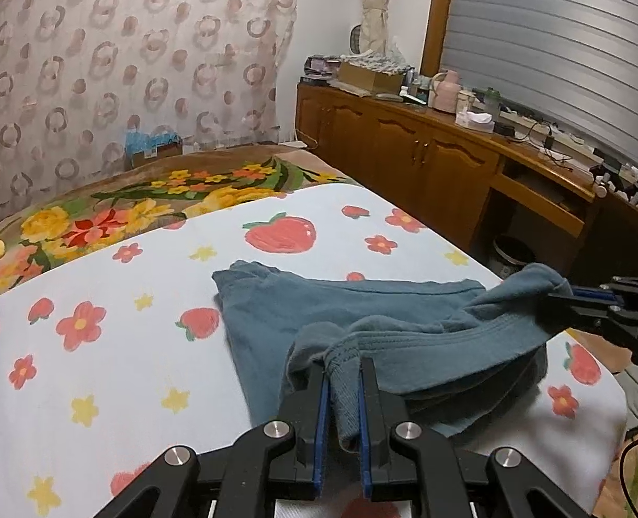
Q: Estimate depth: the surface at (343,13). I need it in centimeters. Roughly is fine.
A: I'd estimate 167 centimeters.
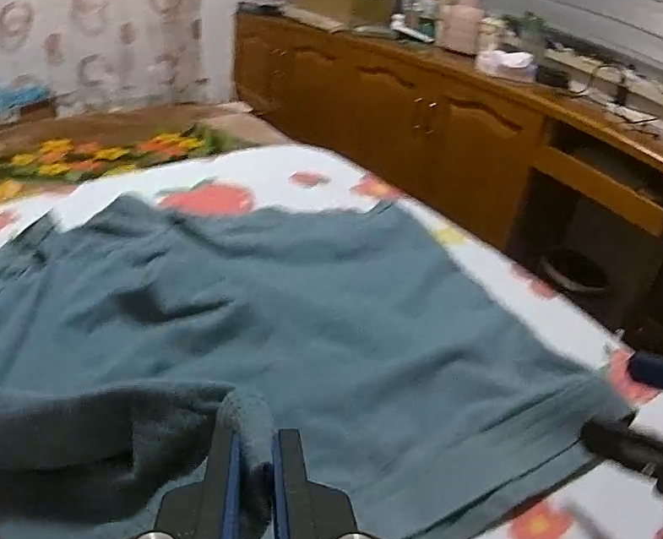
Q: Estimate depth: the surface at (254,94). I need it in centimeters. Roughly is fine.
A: I'd estimate 206 centimeters.
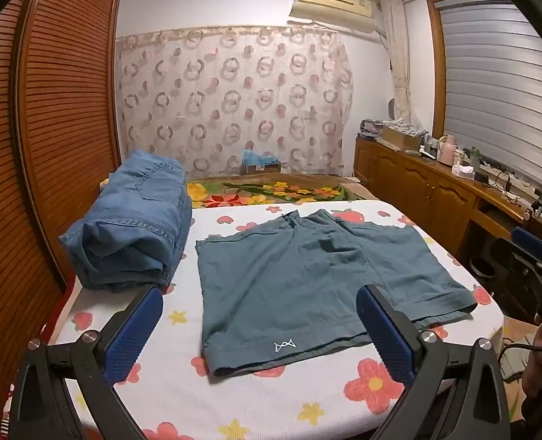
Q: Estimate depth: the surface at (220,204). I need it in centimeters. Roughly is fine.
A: I'd estimate 118 centimeters.
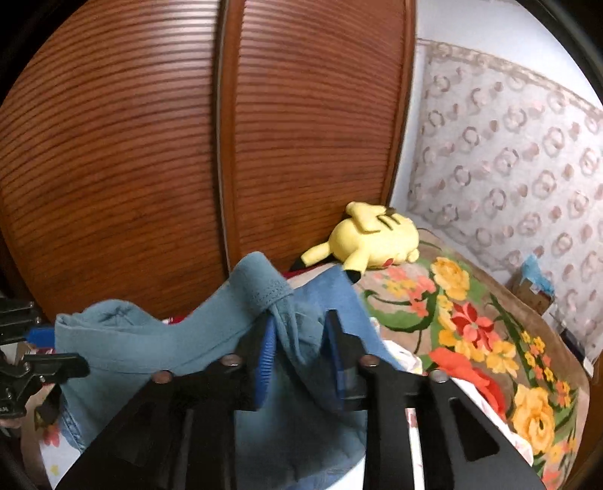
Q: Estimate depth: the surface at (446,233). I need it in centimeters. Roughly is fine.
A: I'd estimate 137 centimeters.
